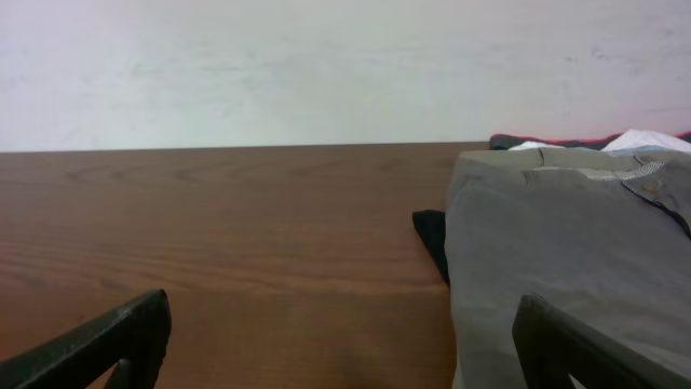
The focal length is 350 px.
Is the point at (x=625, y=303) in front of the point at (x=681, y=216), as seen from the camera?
Yes
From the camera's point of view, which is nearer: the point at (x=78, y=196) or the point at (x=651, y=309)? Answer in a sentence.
That's the point at (x=651, y=309).
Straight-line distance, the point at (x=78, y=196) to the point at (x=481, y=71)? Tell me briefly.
Somewhere around 636 mm.
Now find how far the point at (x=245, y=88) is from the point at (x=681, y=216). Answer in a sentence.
I get 581 mm.
